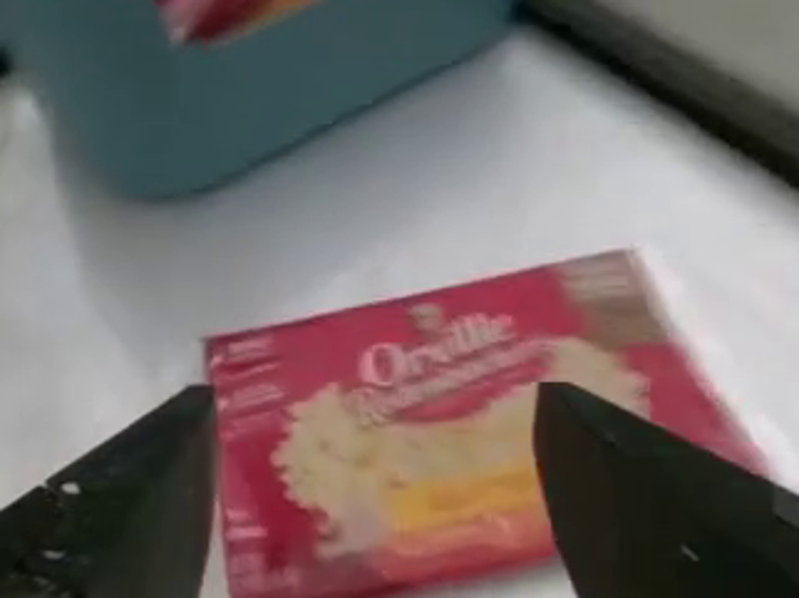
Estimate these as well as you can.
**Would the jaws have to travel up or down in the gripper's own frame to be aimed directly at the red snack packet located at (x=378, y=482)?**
Down

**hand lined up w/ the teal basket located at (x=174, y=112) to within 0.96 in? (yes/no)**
No

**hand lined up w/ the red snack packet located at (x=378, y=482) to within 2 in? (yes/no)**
No

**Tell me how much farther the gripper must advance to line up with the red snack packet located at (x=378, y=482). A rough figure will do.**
4 in

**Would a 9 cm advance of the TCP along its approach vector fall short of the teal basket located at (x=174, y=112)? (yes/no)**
Yes

